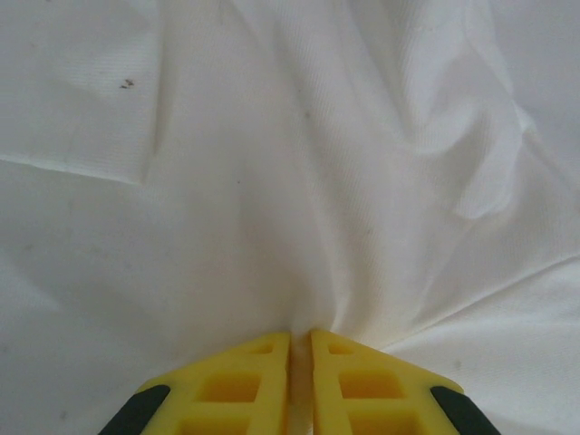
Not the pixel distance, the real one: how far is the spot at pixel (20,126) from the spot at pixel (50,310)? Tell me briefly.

Somewhere around 4.5 cm.

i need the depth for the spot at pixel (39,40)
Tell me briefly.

Around 8.6 cm.

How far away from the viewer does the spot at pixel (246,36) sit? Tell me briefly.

Around 9.3 cm.

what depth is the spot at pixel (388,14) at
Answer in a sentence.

It's roughly 9.6 cm from the lens.

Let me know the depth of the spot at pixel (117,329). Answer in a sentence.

I'd estimate 8.8 cm.

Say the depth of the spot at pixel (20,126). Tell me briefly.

Somewhere near 8.5 cm.

